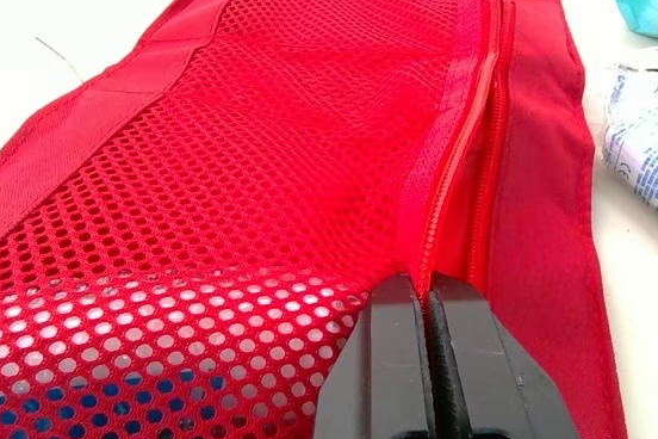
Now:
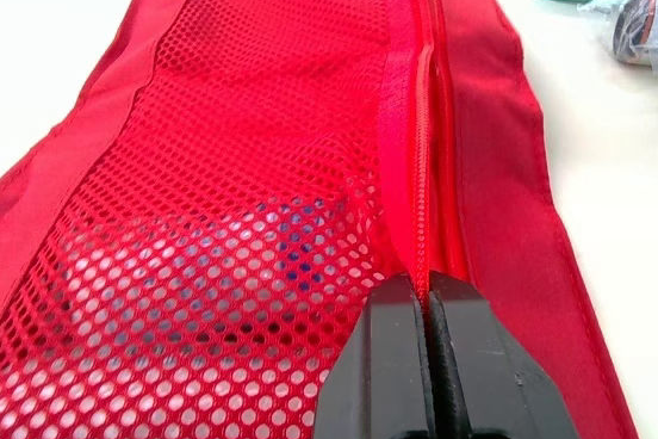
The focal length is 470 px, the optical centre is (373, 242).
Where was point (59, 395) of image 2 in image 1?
[86, 326]
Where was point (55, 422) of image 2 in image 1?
[79, 353]
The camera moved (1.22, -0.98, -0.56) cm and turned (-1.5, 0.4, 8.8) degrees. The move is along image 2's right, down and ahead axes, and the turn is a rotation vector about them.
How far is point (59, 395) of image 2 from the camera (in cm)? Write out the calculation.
In image 1: (86, 326)
Lens distortion: small
Without the rotation = (86, 326) rotated by (1.5, -0.4, -8.8) degrees = (98, 357)
Disparity in x = 98 - 59 = 39 px
Pixels from centre = 98 - 373 = -275 px
Depth = (focal length × move right - pixels from centre × move ahead) / disparity = (470 × 1.22 - (-275) × (-0.56)) / 39 = (573.4 - 154) / 39 = 419.4 / 39 = 10.8 cm
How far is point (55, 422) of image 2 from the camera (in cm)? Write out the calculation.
In image 1: (79, 353)
Lens distortion: small
Without the rotation = (79, 353) rotated by (1.5, -0.4, -8.8) degrees = (96, 384)
Disparity in x = 96 - 55 = 41 px
Pixels from centre = 96 - 373 = -277 px
Depth = (focal length × move right - pixels from centre × move ahead) / disparity = (470 × 1.22 - (-277) × (-0.56)) / 41 = (573.4 - 155.12) / 41 = 418.28 / 41 = 10.2 cm
